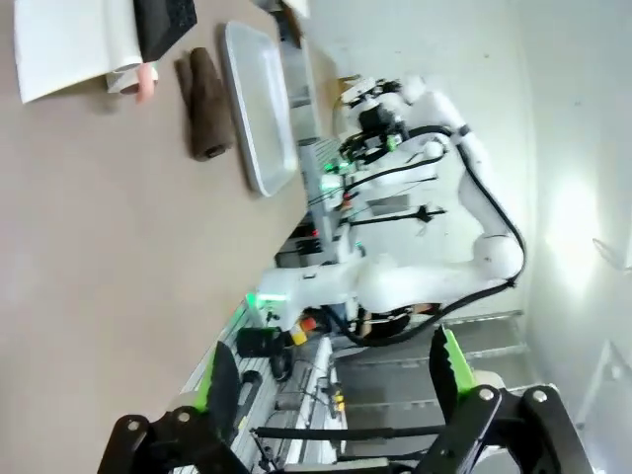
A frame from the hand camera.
**Depth reading at the table at (99,247)?
A. 0.15 m
B. 0.30 m
C. 1.11 m
D. 0.57 m**
B

**How far away from the viewer does the cloth at (205,104) sit?
A. 1.63 m
B. 0.46 m
C. 3.07 m
D. 0.86 m**
B

**Estimate how far from the lens the surface at (430,208) is.
A. 2.72 m
B. 26.99 m
C. 12.56 m
D. 5.84 m**
A

**From where this photo was taken, how far away is the surface at (82,422)?
A. 0.24 m
B. 0.41 m**
A

